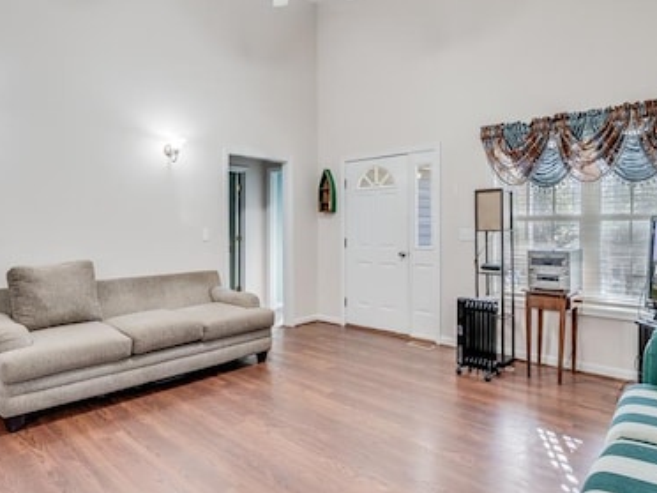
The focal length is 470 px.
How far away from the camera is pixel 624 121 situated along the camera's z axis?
12.1 feet

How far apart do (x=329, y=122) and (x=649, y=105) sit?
351cm

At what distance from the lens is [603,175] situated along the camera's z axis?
12.5 feet

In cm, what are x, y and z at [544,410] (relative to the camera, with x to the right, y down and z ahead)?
(149, 112, 332)

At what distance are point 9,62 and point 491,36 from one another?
424 centimetres

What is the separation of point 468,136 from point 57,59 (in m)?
3.83

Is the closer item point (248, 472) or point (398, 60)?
point (248, 472)

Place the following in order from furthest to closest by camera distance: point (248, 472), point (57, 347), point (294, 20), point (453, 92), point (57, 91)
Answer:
1. point (294, 20)
2. point (453, 92)
3. point (57, 91)
4. point (57, 347)
5. point (248, 472)

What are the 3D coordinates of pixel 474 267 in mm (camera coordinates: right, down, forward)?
(1466, 200, 4751)

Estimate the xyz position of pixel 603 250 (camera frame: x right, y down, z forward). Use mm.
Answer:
(2343, 20, 4017)

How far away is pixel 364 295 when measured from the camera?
19.0 feet

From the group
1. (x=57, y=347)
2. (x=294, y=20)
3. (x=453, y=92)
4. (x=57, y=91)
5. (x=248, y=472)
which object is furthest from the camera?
(x=294, y=20)

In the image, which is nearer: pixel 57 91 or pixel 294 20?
pixel 57 91

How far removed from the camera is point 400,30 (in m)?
5.22

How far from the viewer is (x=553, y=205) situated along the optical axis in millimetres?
4235

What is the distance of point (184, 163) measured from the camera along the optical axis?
15.8 ft

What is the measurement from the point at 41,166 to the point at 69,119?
48cm

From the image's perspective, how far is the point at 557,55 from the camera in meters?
4.09

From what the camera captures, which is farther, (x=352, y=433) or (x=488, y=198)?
(x=488, y=198)

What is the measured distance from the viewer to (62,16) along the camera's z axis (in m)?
3.91

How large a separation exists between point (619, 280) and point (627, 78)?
1652mm

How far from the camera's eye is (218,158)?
16.7ft

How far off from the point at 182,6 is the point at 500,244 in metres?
3.97
